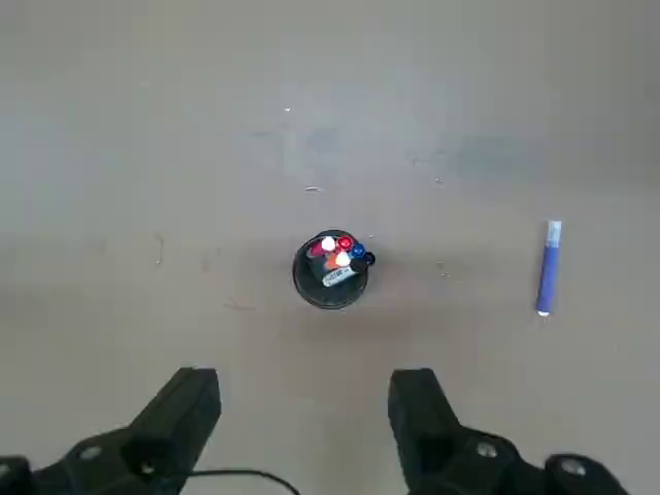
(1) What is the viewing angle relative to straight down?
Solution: 9 degrees
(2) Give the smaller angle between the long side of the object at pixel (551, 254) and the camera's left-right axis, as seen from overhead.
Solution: 88 degrees
